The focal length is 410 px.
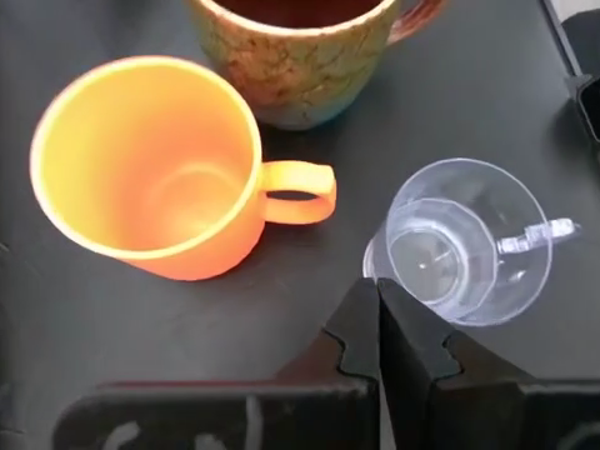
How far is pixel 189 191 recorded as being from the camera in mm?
245

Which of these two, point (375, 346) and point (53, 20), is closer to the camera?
point (375, 346)

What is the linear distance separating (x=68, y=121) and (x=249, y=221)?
0.08 m

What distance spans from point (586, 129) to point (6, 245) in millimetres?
368

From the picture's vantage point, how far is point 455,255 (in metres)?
0.21

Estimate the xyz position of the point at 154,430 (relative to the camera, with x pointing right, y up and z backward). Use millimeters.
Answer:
(-13, -18, -37)

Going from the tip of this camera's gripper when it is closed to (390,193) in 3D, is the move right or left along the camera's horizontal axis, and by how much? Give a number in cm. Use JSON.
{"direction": "right", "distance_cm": 3.6}

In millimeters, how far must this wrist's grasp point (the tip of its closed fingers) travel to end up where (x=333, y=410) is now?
75

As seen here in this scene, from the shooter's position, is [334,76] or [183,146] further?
[183,146]

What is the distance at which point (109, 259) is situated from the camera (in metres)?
0.24

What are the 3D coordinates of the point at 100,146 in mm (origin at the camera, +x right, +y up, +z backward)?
(-89, 35, -191)

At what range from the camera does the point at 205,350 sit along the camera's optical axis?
0.23 m

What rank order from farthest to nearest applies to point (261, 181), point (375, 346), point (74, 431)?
point (261, 181) → point (375, 346) → point (74, 431)

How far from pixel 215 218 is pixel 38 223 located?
0.319ft

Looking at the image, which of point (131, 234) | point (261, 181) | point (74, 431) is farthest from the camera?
point (131, 234)

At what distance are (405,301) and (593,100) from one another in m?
0.27

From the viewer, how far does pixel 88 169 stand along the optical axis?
0.613ft

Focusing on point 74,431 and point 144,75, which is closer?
point 74,431

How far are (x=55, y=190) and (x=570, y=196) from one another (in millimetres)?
285

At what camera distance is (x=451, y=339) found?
67mm

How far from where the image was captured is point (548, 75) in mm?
271

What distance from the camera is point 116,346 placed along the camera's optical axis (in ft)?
0.74

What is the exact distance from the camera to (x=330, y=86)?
182 mm

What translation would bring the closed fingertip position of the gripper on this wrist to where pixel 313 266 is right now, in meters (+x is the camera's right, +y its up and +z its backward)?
(-0.013, -0.004, -0.129)

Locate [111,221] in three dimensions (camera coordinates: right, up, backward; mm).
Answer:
(-89, 1, -203)

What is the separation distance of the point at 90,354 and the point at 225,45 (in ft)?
0.57

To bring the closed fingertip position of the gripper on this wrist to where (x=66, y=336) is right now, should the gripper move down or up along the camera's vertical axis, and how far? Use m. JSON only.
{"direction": "down", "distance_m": 0.039}
